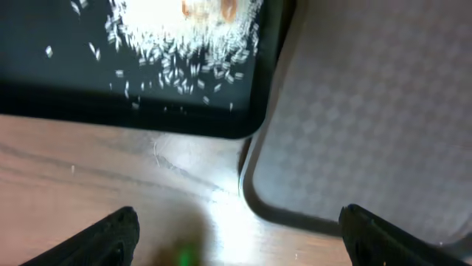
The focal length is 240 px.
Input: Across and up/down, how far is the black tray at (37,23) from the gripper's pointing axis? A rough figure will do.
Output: Left by 0.16 meters, up by 0.07 meters
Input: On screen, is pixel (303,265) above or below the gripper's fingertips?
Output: Below
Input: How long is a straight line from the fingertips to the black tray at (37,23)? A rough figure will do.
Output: Roughly 0.23 meters
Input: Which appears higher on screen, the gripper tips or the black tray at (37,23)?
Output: The black tray at (37,23)
